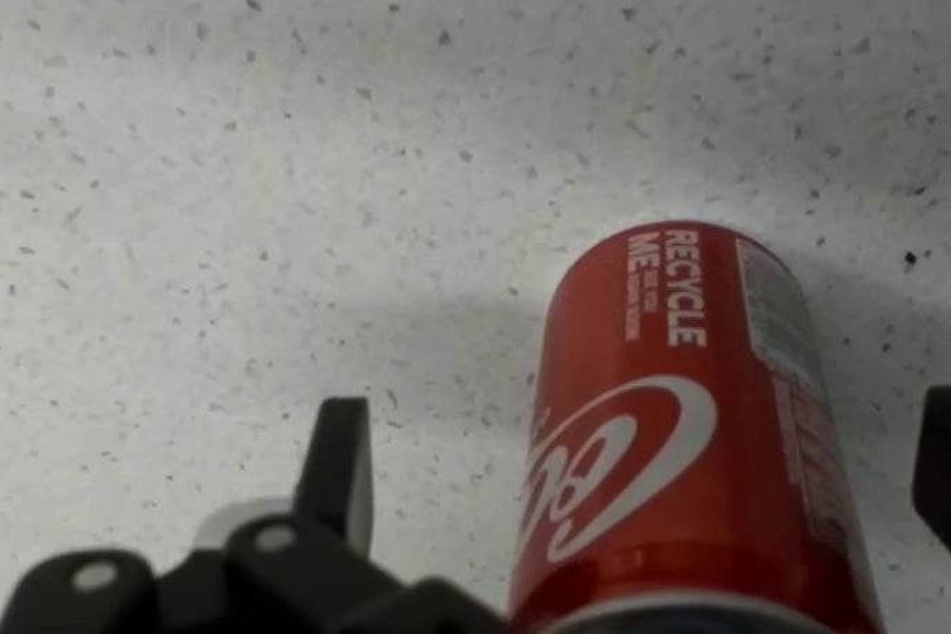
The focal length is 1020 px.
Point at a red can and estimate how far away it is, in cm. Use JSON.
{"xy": [687, 538], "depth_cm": 14.0}
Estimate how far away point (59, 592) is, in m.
0.103
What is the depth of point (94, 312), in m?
0.254
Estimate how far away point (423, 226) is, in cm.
22.7
